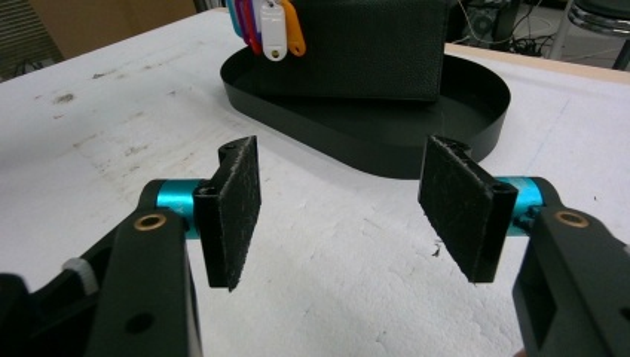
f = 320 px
The estimated depth of the tray at 477,112 from the camera is 28 cm.
The photo places the point at 593,57 at a depth of 161 cm.
From the viewpoint of this photo, the point at 535,301 is 7 cm away.
The 3D distance between the tray at 477,112 and the point at 384,342 comes to 22 cm.
The direct distance between the point at 523,101 and the point at 492,17 works out to 165 cm.
Measured point to point, the point at 535,301 and the point at 562,82 are 32 cm apart.
The point at 387,292 has a depth from the camera of 17 cm.
